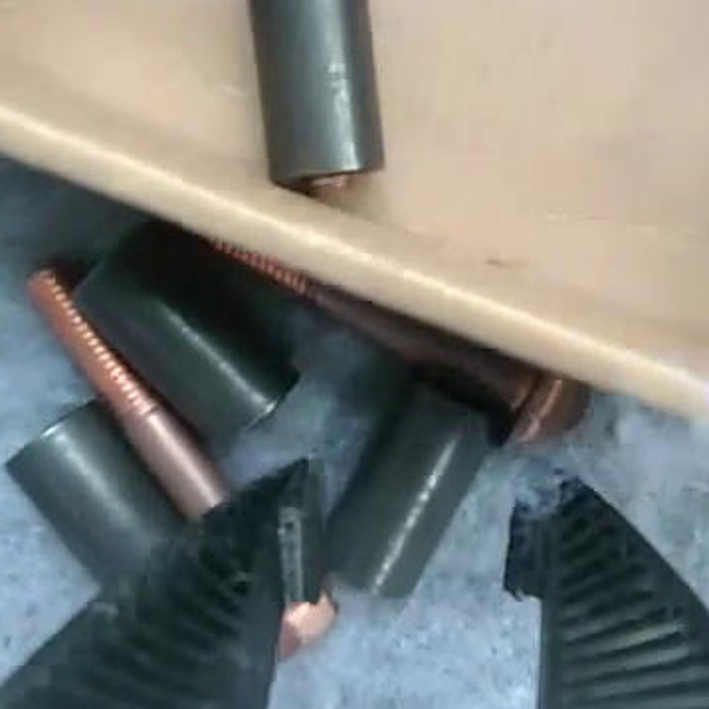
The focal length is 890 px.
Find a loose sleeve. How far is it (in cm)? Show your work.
Pixel: (432, 436)
Endpoints: (352, 584), (456, 402)
Apparent size = sqrt((456 - 352)^2 + (584 - 402)^2) = 210 px
Physical size ≈ 3.4 cm
Depth = focal length * physical size / apparent size = 890 * 3.4 / 210 = 14.4 cm
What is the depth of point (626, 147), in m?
0.14
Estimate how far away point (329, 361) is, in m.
0.15
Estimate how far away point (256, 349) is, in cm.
14.3
